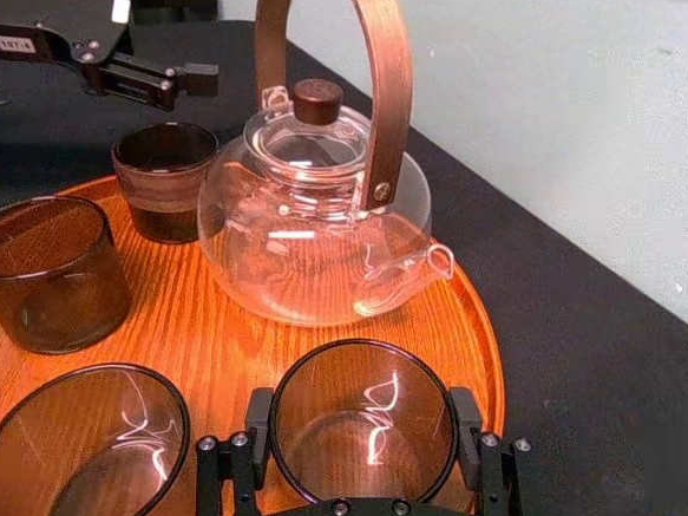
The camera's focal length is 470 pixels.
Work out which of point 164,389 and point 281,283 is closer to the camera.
Point 164,389.
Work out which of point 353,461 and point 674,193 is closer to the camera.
Point 353,461.
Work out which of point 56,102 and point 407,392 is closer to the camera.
Point 407,392.
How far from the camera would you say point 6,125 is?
43.7 cm.
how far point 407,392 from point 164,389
9.5 cm.
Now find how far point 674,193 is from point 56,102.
55.8 cm.
